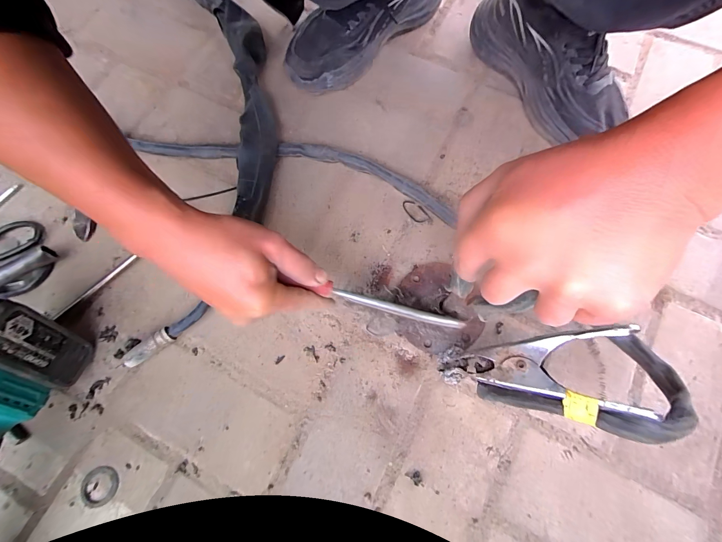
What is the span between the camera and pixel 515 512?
0.304 m

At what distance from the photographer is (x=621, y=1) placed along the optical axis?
0.291 meters

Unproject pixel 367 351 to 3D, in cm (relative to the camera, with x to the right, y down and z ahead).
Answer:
(0.7, 9.0, 34.9)

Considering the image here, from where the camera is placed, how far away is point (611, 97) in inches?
14.80

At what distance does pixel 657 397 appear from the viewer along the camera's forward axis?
1.090 ft

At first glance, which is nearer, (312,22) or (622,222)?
(622,222)

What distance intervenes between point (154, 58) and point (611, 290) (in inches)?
25.40

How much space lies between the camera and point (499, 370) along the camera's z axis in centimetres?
28.9

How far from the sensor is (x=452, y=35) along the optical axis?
0.471 meters

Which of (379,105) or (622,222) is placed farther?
(379,105)

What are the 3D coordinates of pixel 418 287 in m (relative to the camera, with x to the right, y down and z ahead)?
(0.067, 0.019, 0.363)

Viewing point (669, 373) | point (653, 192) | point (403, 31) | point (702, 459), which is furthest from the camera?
point (403, 31)

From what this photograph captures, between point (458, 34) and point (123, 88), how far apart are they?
50.1 cm

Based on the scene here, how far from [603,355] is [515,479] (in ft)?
0.539

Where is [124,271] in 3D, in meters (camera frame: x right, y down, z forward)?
(-0.287, 0.000, 0.377)

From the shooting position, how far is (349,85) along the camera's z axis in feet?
1.483

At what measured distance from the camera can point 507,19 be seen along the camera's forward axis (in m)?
0.405

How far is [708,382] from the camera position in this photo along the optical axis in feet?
1.094

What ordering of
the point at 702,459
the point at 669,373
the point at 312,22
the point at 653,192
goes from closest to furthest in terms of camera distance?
1. the point at 653,192
2. the point at 669,373
3. the point at 702,459
4. the point at 312,22

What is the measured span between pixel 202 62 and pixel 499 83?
447 mm

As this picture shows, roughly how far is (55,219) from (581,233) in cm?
56.8

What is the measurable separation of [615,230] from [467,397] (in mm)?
248
